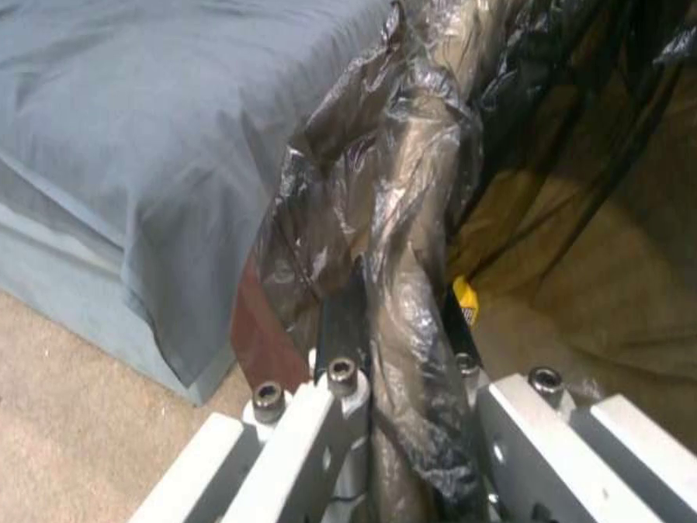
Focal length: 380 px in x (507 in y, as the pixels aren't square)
**Question:** From this vantage point, how far off is pixel column 296, row 426 (centimeters)?
**Answer:** 8.3 centimeters

**Question:** What depth does the camera see pixel column 119, row 221 at (centimeters)?
**Answer:** 31.5 centimeters

**Question:** So how far away from us is pixel column 43, row 36 in this picture (centimeters)?
**Answer:** 51.2 centimeters

**Question:** distance from camera to pixel column 230, row 163 (centimeters)?
**Answer:** 36.6 centimeters

**Question:** How far from the camera would you say pixel column 105, row 380 is (centimeters)?
**Answer:** 54.7 centimeters

**Question:** Along the viewing direction, how far away is pixel column 153, row 159 (centimeters)?
**Answer:** 32.6 centimeters

**Question:** the depth at pixel column 69, row 219 (centimeters)?
**Answer:** 36.1 centimeters

